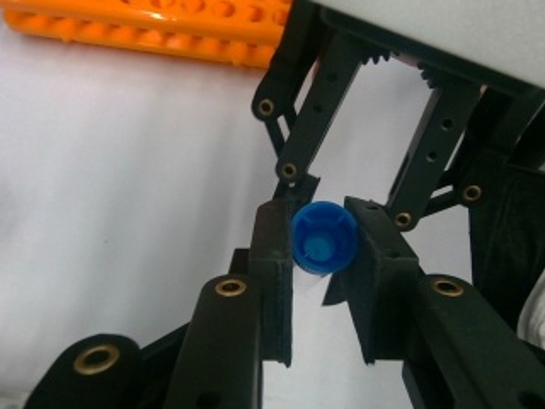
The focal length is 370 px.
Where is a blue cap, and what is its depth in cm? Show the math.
Pixel: (324, 237)
Opposite edges: (324, 201), (324, 275)
Apparent size = 275 - 201 = 74 px
Real size ≈ 1.9 cm
Distance from the camera = focal length × real size / apparent size = 370 × 1.9 / 74 = 9.5 cm
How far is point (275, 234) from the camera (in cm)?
8.7
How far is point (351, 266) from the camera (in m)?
0.10
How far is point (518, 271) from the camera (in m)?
0.37
